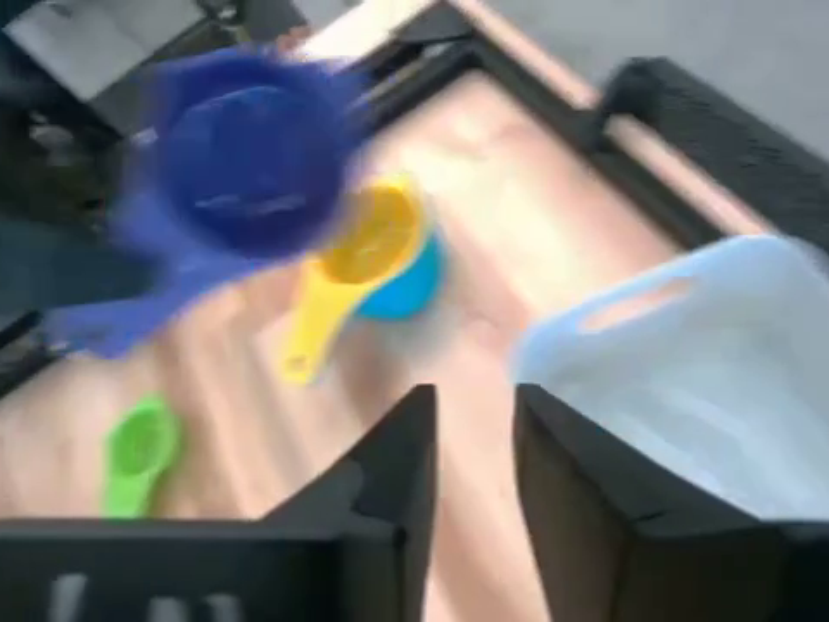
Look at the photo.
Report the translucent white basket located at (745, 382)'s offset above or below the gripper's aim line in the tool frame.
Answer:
8.2cm down.
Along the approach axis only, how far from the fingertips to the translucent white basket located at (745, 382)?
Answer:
Approximately 16.9cm.
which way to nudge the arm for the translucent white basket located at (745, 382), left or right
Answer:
Right.
